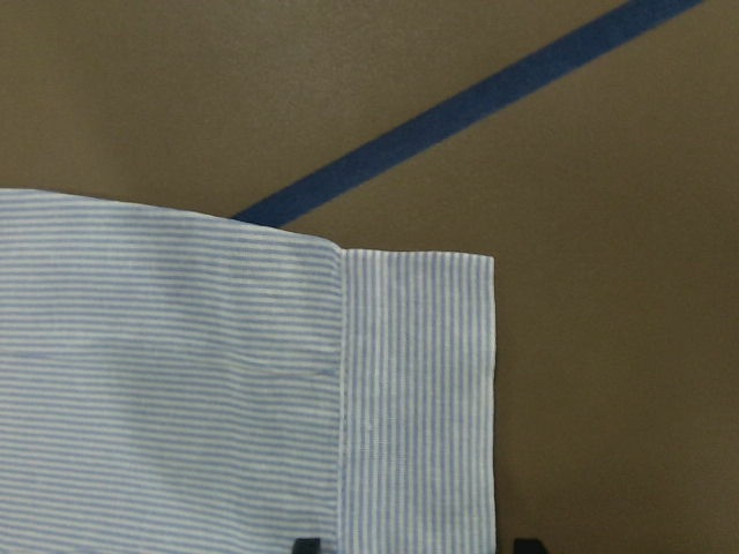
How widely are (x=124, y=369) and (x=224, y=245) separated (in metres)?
0.053

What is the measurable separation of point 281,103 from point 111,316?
0.287ft

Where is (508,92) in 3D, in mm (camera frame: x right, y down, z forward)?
(40, -53, 155)

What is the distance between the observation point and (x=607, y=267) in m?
0.152

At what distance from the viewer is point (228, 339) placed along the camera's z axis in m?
0.167

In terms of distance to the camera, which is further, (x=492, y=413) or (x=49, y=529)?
(x=49, y=529)

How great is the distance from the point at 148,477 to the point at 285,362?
0.195 feet

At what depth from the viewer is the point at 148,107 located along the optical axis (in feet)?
0.560

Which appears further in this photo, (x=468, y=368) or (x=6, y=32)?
(x=6, y=32)

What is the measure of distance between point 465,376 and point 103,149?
0.136m

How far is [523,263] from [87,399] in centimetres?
14.6

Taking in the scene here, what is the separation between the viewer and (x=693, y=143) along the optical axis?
0.149 metres

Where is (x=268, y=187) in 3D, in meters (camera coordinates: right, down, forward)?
(-0.032, -0.027, 0.166)

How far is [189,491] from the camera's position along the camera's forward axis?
0.170m

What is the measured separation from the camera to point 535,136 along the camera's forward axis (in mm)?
155

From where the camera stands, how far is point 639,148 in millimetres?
151

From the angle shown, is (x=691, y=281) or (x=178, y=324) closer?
(x=691, y=281)

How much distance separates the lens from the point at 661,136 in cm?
15.0

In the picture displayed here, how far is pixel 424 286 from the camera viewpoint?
159 mm

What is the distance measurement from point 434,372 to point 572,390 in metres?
0.040

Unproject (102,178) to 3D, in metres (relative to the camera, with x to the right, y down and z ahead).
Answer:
(-0.087, -0.032, 0.174)
